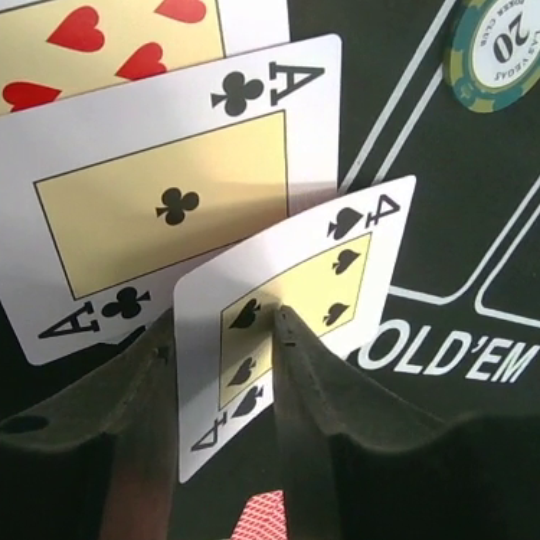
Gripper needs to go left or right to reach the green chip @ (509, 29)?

Right.

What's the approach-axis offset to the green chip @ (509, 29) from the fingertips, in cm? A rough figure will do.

Roughly 5 centimeters.

